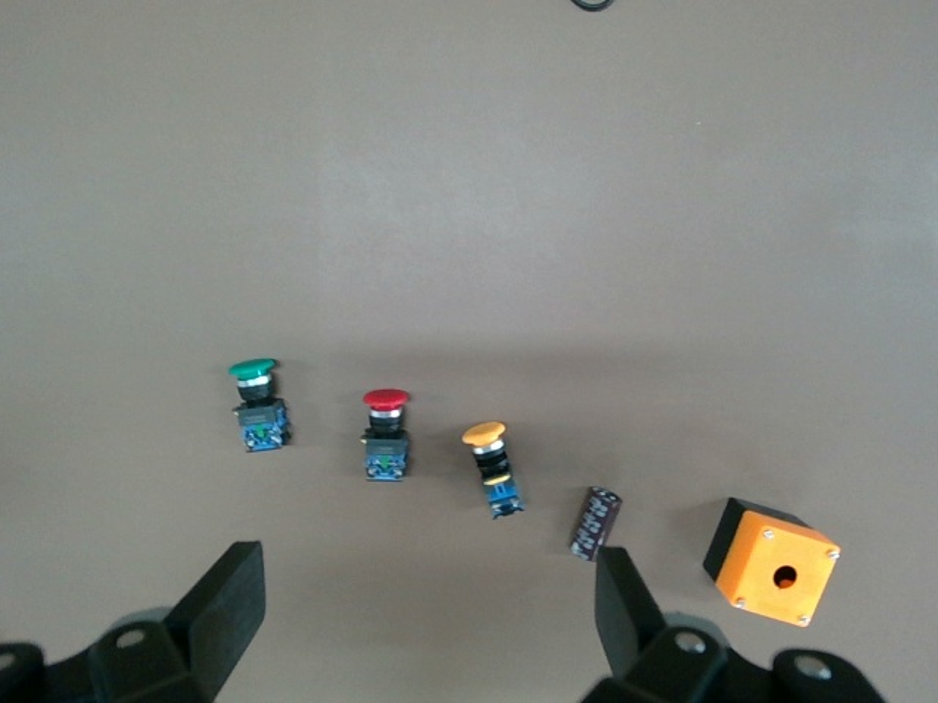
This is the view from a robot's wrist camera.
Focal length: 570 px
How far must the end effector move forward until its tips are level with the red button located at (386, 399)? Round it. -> About 33 centimeters, forward only.
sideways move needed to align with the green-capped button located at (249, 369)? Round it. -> Close to 18 centimeters to the left.
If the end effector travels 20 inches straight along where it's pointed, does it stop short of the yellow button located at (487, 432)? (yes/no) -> No.
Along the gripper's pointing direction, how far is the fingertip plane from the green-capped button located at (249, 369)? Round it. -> Close to 33 centimeters.
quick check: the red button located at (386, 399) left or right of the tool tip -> Left, judging by the image.
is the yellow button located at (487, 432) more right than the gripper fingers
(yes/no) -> Yes.
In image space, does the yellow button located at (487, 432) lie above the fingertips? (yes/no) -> Yes.
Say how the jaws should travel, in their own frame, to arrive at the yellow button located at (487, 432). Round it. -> Move the gripper 3 centimeters to the right, 5 centimeters down and 33 centimeters forward.
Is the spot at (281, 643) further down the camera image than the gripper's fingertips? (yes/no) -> Yes.
